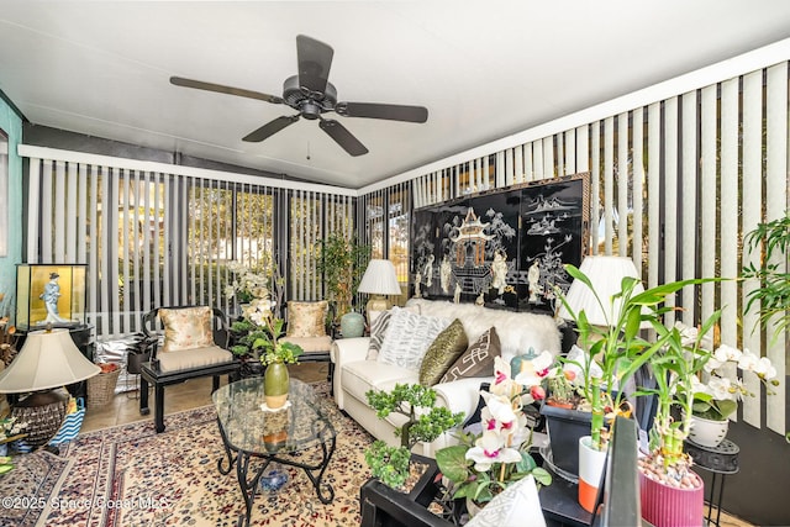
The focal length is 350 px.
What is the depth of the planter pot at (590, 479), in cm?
84.0
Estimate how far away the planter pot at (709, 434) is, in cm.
139.7
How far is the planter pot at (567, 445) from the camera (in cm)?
100.0
